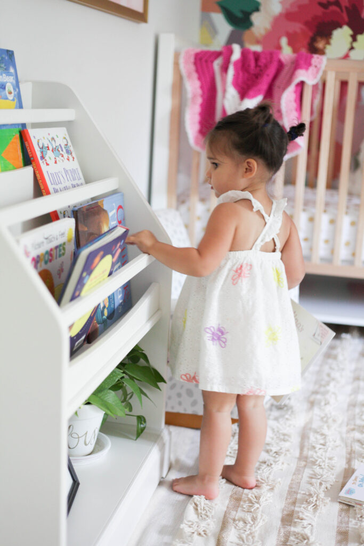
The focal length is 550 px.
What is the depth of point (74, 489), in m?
1.10
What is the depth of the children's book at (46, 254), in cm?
93.7
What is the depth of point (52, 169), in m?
1.13
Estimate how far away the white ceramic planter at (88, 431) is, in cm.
121.7
